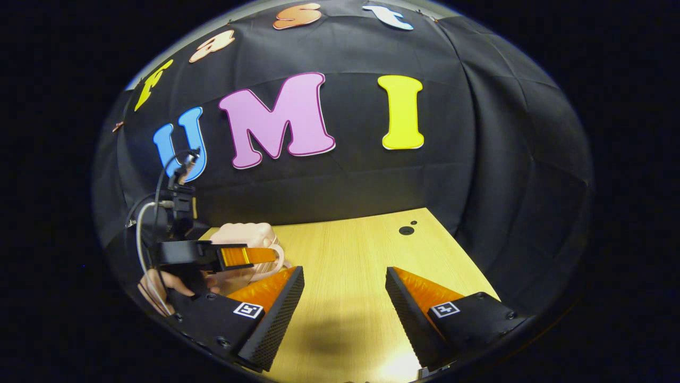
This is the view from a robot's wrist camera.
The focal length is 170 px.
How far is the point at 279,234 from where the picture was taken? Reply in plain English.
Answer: 655 mm, roughly.
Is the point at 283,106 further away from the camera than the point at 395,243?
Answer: nope
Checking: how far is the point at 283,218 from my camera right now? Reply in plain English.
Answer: I'd estimate 678 mm.
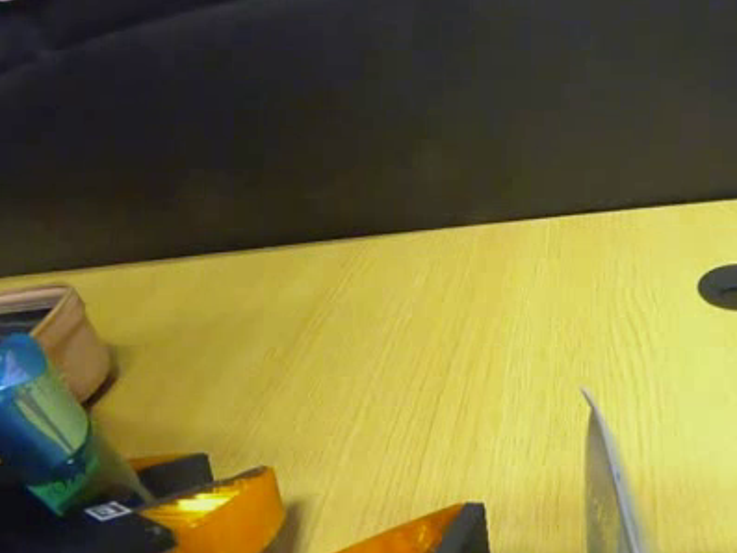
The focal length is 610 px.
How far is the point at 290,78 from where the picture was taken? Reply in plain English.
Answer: 432 mm, roughly.
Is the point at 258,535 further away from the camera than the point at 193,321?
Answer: nope
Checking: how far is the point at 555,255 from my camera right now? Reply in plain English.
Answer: I'd estimate 413 mm.
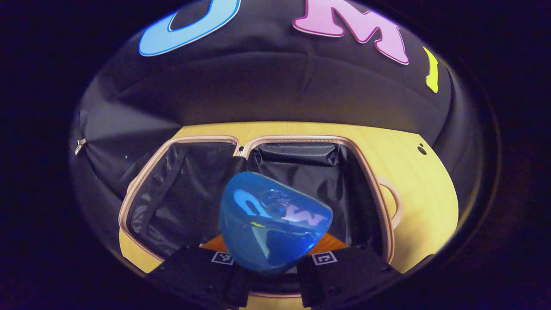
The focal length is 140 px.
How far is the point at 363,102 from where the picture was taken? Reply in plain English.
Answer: 330 mm, roughly.
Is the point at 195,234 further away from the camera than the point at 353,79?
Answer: nope
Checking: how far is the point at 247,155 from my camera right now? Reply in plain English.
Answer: I'd estimate 258 mm.
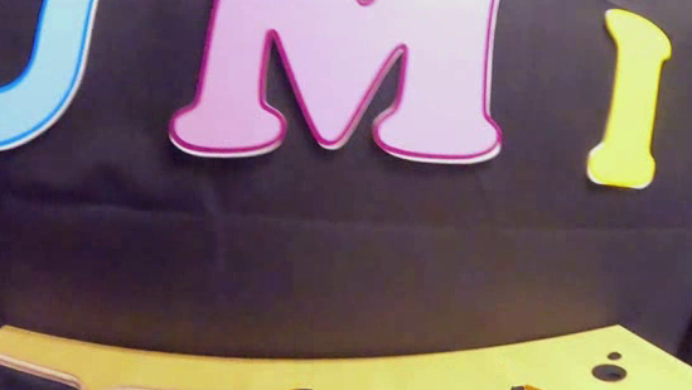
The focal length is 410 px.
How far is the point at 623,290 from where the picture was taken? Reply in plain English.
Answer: 537 mm, roughly.
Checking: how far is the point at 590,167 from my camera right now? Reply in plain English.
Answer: I'd estimate 471 mm.
